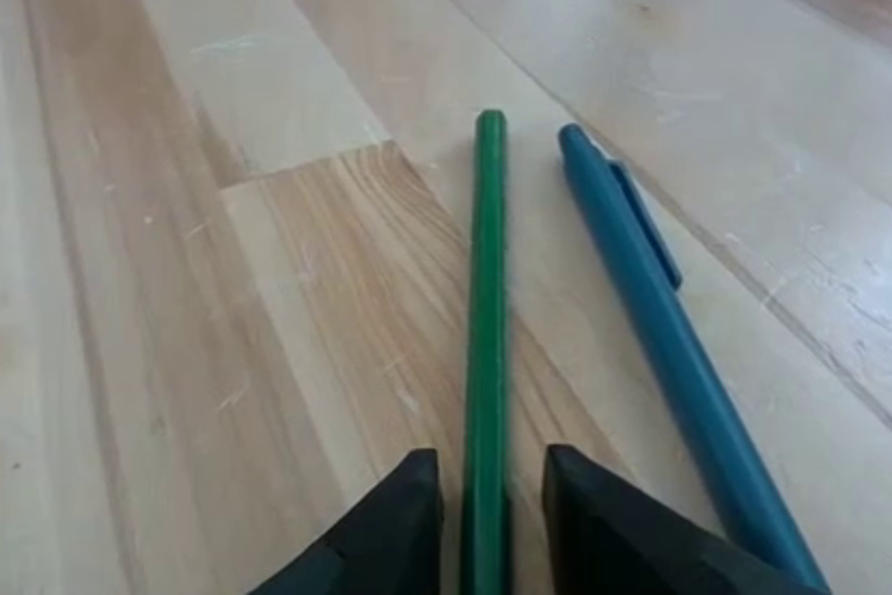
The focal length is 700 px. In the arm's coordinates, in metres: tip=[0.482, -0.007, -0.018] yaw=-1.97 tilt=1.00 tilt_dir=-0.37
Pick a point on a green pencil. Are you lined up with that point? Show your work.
Green pencil: at (485, 335)
Going straight down, the gripper lands at: (487, 482)
Error right in the image ≈ 0.000 m
Error up in the image ≈ 0.013 m
Image right, in the arm's axes = (cos(yaw), sin(yaw)) = (cos(-1.97), sin(-1.97)) = (-0.389, -0.921)
Image up, in the arm's axes = (-sin(yaw), cos(yaw)) = (0.921, -0.389)
Move = error right * image right + error up * image up = 0.000 * (-0.389, -0.921) + 0.013 * (0.921, -0.389) = (0.012, -0.005) m
Goal = tip + move = (0.482, -0.007) + (0.012, -0.005) = (0.494, -0.012) m
Length of the move = sqrt(0.012^2 + (-0.005)^2) = 0.013 m
Lined up (within 0.02 m)? 0.013 < 0.02, so yes
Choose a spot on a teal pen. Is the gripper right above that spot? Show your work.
Teal pen: at (671, 335)
Going straight down, the gripper lands at: (487, 482)
Error right in the image ≈ 0.026 m
Error up in the image ≈ 0.011 m
Image right, in the arm's axes = (cos(yaw), sin(yaw)) = (cos(-1.97), sin(-1.97)) = (-0.389, -0.921)
Image up, in the arm's axes = (-sin(yaw), cos(yaw)) = (0.921, -0.389)
Move = error right * image right + error up * image up = 0.026 * (-0.389, -0.921) + 0.011 * (0.921, -0.389) = (0.000, -0.028) m
Goal = tip + move = (0.482, -0.007) + (0.000, -0.028) = (0.482, -0.035) m
Length of the move = sqrt(0.000^2 + (-0.028)^2) = 0.028 m
Lined up (within 0.02 m)? 0.028 >= 0.02, so no
